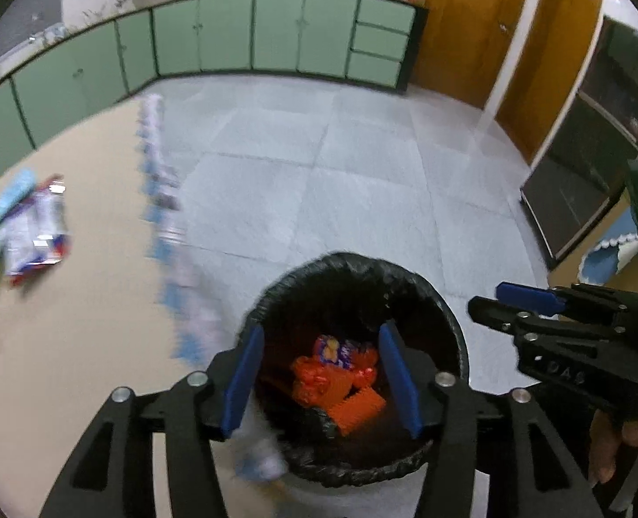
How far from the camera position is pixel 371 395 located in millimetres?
484

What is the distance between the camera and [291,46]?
1524 mm

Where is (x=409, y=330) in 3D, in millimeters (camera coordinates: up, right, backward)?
(-130, 166, -466)

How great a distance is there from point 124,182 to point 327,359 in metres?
0.477

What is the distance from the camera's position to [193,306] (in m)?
0.141

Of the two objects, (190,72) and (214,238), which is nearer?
(214,238)

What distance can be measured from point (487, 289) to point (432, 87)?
2168 mm

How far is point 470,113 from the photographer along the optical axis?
187.9cm

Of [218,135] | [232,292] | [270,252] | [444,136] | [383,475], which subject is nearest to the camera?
[383,475]

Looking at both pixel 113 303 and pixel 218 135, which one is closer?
pixel 113 303

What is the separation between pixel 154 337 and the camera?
0.415 feet

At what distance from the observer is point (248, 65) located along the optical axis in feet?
5.475

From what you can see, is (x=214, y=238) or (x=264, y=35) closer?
(x=214, y=238)

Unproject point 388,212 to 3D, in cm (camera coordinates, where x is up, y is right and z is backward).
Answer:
(17.0, 25.1, -95.6)

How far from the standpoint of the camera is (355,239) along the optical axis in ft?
2.840

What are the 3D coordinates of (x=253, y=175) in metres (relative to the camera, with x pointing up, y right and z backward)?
(0.325, -0.253, -1.000)

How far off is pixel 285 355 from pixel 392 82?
2002 mm

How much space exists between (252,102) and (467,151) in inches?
52.65

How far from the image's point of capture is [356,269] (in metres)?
0.422

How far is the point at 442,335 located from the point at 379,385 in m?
0.198

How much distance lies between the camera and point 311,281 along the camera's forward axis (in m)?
0.416

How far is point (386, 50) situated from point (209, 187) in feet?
5.185

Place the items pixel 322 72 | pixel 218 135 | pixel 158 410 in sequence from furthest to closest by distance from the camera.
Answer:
pixel 322 72, pixel 218 135, pixel 158 410
